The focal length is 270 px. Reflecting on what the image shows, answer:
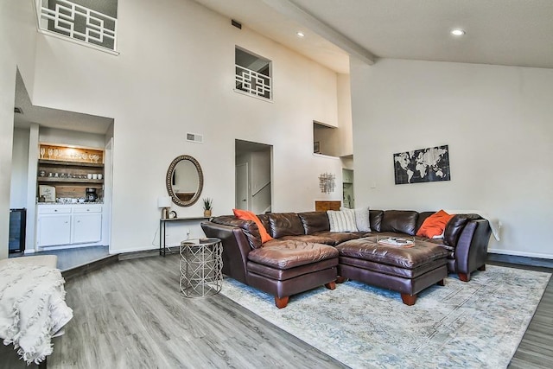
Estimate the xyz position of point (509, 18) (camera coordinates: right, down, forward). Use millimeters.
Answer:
(2575, -1834, 3020)

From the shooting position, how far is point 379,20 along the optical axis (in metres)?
4.12

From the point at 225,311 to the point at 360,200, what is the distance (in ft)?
15.1

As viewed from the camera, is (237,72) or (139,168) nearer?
(139,168)

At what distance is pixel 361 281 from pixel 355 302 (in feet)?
1.35

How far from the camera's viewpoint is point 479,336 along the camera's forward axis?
6.66 ft

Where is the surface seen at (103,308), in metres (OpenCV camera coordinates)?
(-1.67, 1.20, 2.63)

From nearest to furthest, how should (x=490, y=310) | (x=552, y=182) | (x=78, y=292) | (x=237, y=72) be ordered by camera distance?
(x=490, y=310)
(x=78, y=292)
(x=552, y=182)
(x=237, y=72)

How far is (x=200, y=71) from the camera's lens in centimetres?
594

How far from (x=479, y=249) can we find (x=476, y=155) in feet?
6.18

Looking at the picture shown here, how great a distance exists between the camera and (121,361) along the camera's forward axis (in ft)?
5.80

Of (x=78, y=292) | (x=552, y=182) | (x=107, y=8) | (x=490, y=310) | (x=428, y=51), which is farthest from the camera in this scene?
(x=107, y=8)

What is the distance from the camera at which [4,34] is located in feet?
8.40

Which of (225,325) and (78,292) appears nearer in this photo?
(225,325)

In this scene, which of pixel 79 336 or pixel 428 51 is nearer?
pixel 79 336

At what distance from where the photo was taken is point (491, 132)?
4555mm

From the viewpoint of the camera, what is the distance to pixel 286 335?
6.82 ft

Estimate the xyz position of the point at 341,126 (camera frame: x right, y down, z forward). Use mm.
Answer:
(2135, -1895, 8938)

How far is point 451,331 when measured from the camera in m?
2.12

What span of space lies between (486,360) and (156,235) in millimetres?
5025

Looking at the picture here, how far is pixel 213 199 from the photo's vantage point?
6.02 metres

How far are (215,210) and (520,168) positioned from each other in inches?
217

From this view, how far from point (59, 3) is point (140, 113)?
2756 mm
